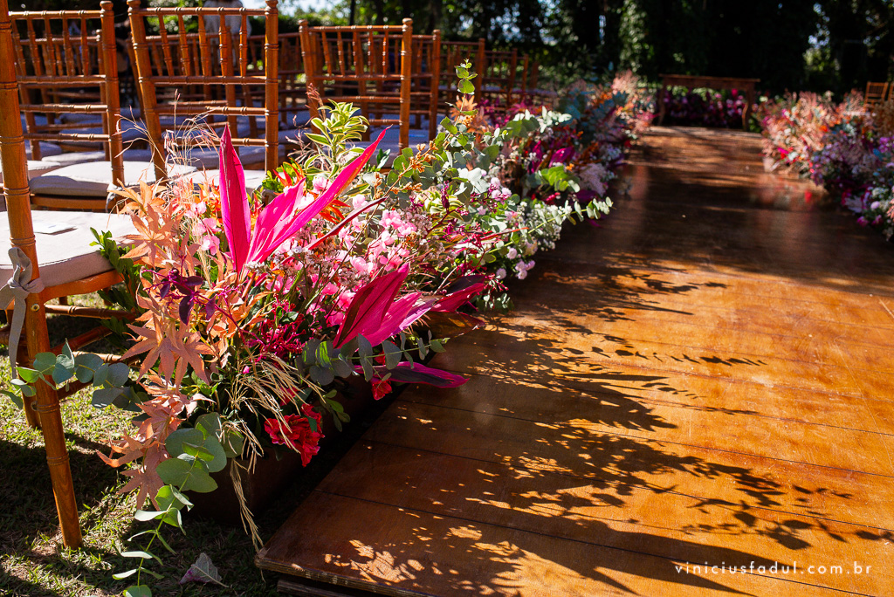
### Before the grasp: does the chair leg at pixel (51, 429) fit within a 0.01 m grip aperture? Return a boolean.
false

### What distance separates the flower planter box at pixel (271, 469) from the camera? Tell me briefly.
About 1.66 m.

### How far is the chair leg at pixel (51, 429) from where the picture was taken? Tell me briefly.
Roughly 1.56 m from the viewpoint.

### For this image, determine the depth of the chair seat cushion at pixel (97, 178). Answer in a sentence.
The camera is 2.36 m from the chair seat cushion at pixel (97, 178).

### How big is the chair seat cushion at pixel (97, 178) along its longest side? Tell me briefly.
Probably 0.42 m.

### real length of the chair leg at pixel (51, 429)? Answer in a sentence.
I'd say 0.44 m.

